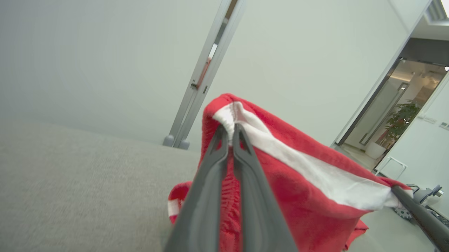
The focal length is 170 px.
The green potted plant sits 3.22 m from the camera.
